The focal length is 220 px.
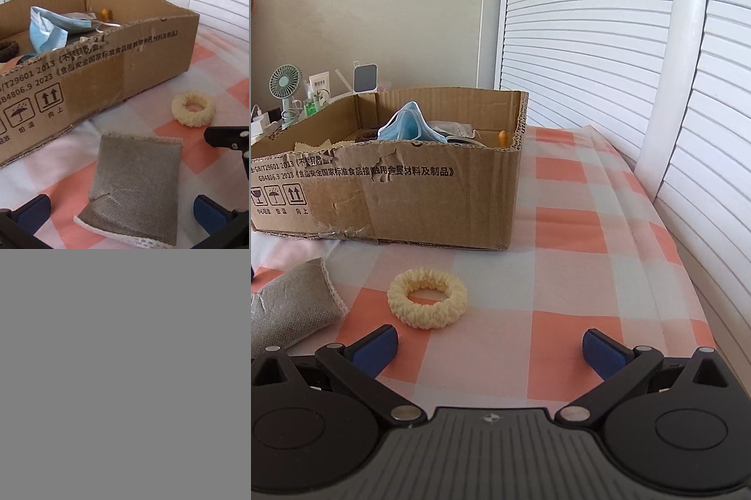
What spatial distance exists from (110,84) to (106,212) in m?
0.101

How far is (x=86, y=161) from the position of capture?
0.167 m

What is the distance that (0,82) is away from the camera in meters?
0.116

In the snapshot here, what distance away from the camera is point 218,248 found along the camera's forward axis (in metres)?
0.060

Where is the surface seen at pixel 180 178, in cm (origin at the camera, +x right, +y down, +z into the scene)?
(4.2, 4.0, 15.8)

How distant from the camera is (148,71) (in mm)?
198

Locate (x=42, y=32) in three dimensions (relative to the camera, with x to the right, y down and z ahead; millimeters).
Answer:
(-86, -99, 210)

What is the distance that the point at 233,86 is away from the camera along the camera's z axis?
0.235 meters

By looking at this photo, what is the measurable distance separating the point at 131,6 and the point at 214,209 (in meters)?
0.267

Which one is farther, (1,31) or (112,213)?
(1,31)

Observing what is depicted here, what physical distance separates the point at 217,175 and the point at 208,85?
0.115 m

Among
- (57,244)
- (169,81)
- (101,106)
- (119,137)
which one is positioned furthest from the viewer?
(169,81)

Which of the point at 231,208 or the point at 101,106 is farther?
the point at 101,106

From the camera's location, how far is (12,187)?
0.488ft

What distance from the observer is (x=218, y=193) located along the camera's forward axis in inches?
5.87

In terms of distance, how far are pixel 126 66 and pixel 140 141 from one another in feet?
0.206

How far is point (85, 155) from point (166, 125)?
2.99 inches

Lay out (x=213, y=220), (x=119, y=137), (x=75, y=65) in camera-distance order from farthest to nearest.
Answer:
(x=119, y=137), (x=75, y=65), (x=213, y=220)

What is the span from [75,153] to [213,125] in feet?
0.416

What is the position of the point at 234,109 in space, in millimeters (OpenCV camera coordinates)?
(114, -17, 210)

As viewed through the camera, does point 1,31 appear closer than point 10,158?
No

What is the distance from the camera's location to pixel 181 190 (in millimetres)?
151

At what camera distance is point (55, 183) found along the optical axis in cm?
15.3
